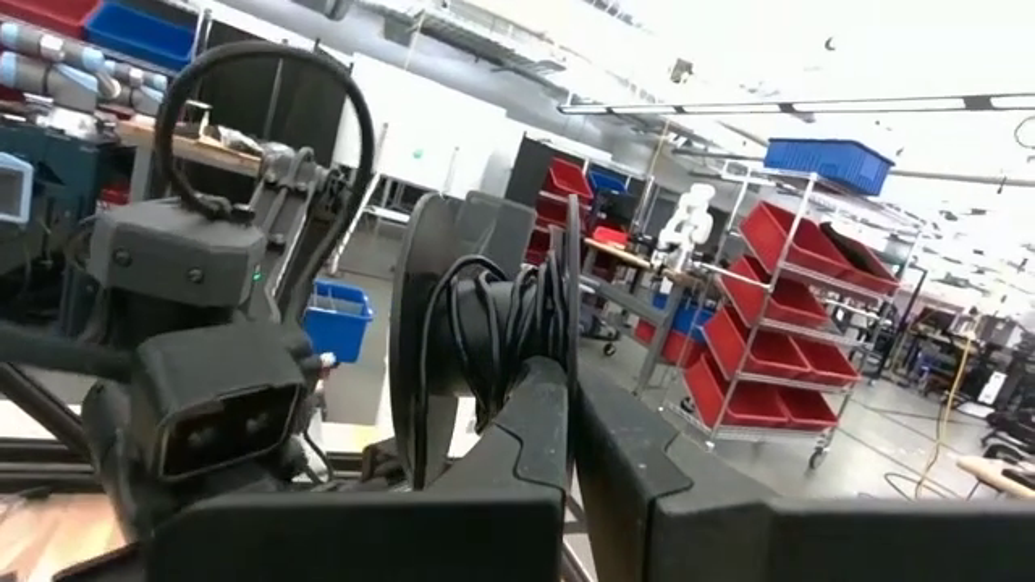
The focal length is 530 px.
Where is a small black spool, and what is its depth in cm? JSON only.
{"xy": [476, 346], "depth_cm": 11.9}
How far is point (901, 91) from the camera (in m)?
3.880
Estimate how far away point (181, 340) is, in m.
0.180
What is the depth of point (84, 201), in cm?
192.1
